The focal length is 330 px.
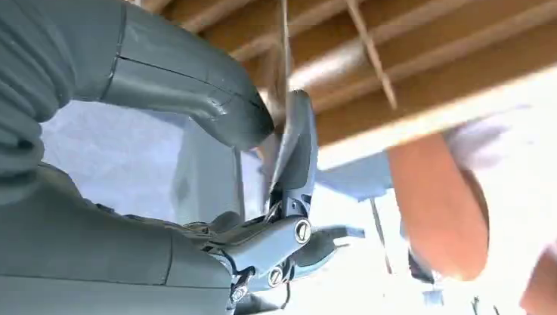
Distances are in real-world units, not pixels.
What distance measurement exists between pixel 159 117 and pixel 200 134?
49.8 cm

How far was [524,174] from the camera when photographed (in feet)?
2.038

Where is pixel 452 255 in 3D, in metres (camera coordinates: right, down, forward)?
(0.311, 0.176, 0.591)

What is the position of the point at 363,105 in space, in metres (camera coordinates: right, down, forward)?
(0.058, -0.036, 0.226)

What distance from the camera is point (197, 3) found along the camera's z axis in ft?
0.624

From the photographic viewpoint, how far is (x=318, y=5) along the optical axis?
7.20 inches

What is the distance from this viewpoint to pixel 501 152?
62.0 cm

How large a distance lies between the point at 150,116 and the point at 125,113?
12.8cm

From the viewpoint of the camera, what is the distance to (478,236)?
1.902ft

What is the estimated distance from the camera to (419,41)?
0.635ft

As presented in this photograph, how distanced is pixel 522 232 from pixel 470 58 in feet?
1.868

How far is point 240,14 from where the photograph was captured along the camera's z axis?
0.197 meters

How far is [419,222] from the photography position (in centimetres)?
62.1

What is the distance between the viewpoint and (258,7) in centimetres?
19.3

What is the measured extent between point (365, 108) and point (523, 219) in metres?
0.572

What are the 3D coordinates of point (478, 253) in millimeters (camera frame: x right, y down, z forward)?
(352, 169, 582)

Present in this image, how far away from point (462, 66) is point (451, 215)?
471mm

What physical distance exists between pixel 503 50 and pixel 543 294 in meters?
0.623
